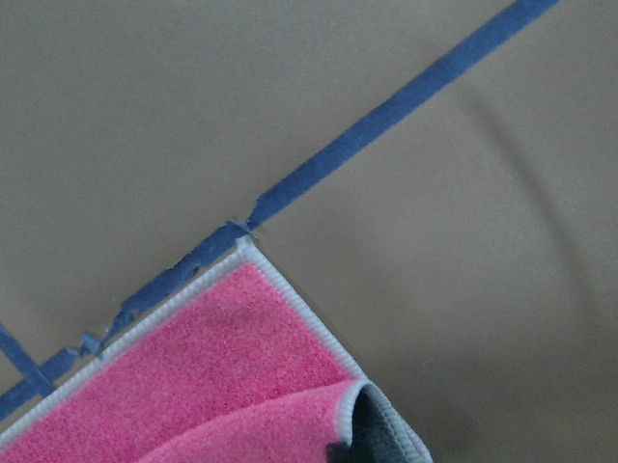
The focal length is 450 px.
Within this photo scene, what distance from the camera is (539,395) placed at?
0.196m

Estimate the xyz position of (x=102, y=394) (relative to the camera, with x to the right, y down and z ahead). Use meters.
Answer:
(-0.097, 0.078, 0.209)

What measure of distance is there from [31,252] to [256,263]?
105mm

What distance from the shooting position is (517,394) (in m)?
0.197

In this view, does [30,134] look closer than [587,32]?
No

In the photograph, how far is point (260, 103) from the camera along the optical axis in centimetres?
18.5

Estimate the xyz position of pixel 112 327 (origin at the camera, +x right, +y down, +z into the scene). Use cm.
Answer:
(-9.2, 4.5, 20.8)

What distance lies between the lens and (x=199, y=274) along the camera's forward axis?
0.656 ft

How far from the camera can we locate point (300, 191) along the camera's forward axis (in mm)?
190

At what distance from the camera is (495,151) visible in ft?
0.591

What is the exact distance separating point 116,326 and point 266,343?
0.071m

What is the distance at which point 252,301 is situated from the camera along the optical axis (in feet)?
0.638

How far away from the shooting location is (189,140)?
190mm

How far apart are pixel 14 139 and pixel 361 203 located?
0.155 m

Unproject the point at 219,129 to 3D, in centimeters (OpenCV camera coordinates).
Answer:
(-3.8, -4.2, 18.8)

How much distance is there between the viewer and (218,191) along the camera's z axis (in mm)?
193

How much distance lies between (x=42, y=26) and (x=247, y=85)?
9.0cm

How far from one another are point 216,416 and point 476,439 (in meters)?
0.119

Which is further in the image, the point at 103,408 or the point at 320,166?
the point at 103,408

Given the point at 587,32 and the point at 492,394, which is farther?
the point at 492,394

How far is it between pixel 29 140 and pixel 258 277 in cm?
11.7
